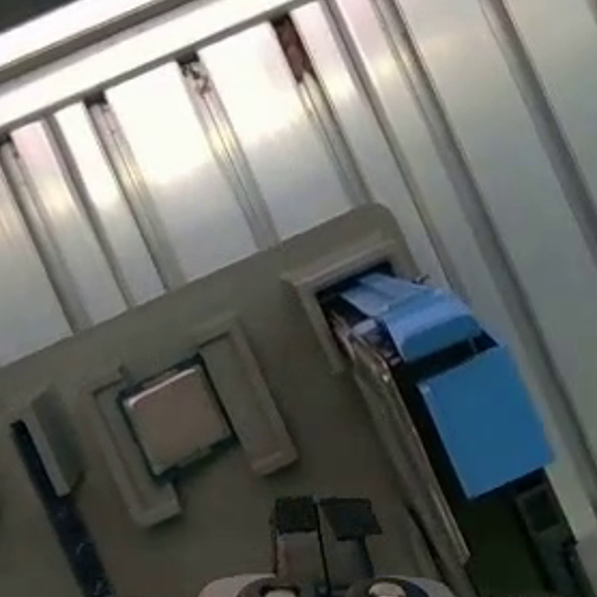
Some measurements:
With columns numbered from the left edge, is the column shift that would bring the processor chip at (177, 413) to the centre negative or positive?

Positive

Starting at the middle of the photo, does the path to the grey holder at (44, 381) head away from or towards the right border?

Away from

